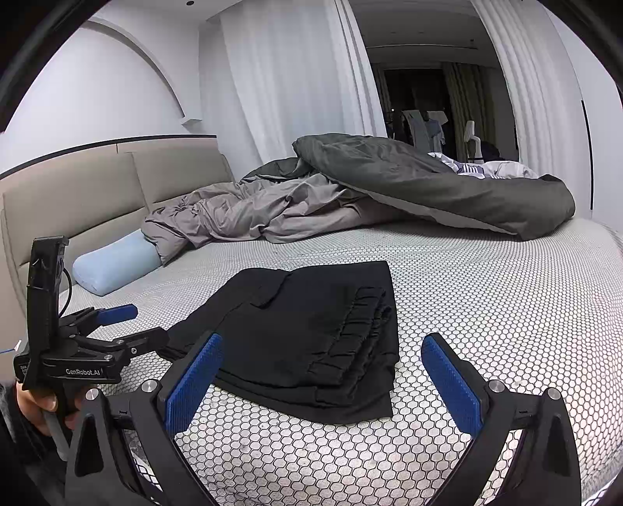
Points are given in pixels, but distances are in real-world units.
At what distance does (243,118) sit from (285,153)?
57.1 centimetres

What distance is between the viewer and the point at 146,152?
1205mm

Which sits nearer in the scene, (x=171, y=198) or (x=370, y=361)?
(x=370, y=361)

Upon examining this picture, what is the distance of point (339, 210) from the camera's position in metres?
0.794

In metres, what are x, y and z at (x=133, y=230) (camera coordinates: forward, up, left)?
(1.040, 0.197, 1.066)

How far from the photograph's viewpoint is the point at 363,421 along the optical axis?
15.5 centimetres

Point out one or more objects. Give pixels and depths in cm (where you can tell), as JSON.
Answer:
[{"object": "pale blue pillow", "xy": [117, 265], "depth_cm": 62.7}, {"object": "headboard", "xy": [97, 187]}]

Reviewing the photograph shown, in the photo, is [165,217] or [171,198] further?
[171,198]

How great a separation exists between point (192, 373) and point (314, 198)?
2.483 feet

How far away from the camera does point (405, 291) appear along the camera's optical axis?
1.212 feet

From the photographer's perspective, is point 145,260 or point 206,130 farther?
point 206,130

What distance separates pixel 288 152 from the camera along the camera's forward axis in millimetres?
2027

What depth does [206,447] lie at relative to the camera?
137 mm

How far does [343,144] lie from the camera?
0.834 m

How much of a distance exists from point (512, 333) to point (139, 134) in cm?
215.8

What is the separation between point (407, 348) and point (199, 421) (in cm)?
22.6

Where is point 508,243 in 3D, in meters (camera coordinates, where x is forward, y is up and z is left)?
(0.462, 0.053, -0.464)

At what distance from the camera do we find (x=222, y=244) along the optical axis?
0.910 m
